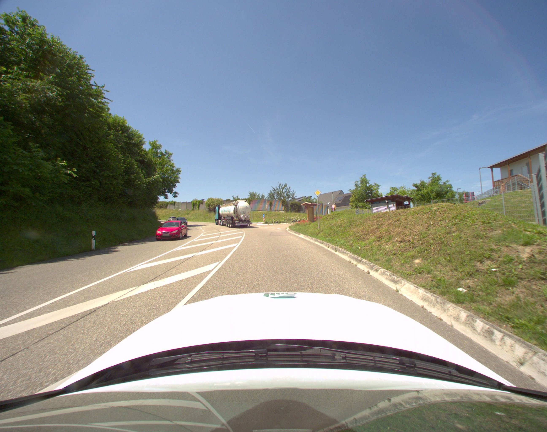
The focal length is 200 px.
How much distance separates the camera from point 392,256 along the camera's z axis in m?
5.54

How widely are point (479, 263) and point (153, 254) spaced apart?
1058 cm

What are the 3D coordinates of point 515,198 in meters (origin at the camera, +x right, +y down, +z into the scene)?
(18.83, -1.28, 16.18)

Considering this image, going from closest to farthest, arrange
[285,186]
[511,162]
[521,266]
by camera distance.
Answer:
[521,266]
[511,162]
[285,186]

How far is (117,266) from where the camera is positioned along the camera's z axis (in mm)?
6853

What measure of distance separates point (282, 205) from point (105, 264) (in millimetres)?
46053

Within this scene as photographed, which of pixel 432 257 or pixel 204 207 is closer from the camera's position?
pixel 432 257

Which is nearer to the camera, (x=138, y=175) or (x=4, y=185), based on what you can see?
(x=4, y=185)

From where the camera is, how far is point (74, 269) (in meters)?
6.67

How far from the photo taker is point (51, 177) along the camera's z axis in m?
10.7

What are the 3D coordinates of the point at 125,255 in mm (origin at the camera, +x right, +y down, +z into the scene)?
(-6809, 1785, 9157)

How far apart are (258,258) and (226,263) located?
120 cm

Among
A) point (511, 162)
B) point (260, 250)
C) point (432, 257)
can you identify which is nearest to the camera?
point (432, 257)

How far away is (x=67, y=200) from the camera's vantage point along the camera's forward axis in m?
13.8

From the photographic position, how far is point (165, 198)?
38503 millimetres

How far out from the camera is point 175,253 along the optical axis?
8.89 meters

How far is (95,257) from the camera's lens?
343 inches

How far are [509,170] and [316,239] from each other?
129 feet

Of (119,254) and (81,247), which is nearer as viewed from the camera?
(119,254)

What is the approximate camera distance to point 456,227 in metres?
5.09

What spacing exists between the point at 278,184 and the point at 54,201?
49.1 m

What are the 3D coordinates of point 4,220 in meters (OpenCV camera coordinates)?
(-11.67, 0.25, 8.75)

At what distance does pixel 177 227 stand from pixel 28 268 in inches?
343
